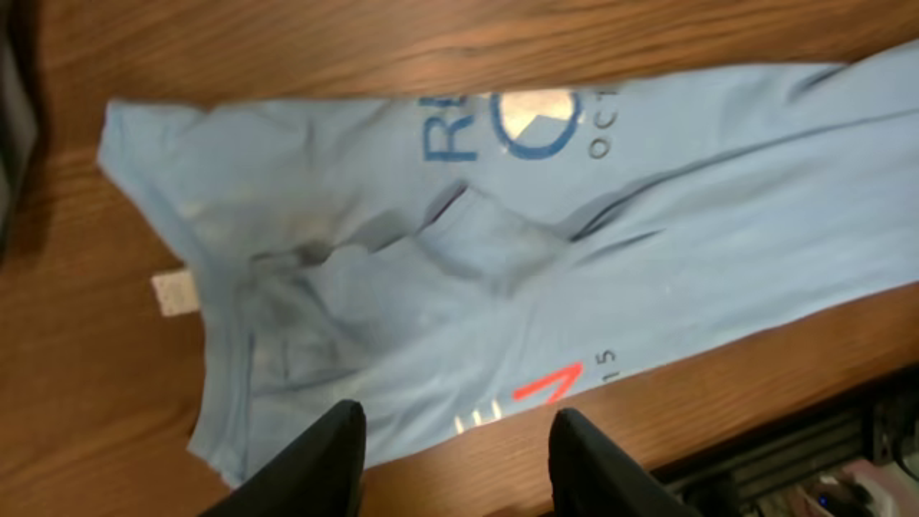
Which way, right or left, should the white tag at (175, 293) be pushed, as seen from the camera, to bring it to the middle of the picture?
Answer: Right
Seen through the back of a slide of this image, which side holds the white tag at (175, 293), right or left?
Answer: Right
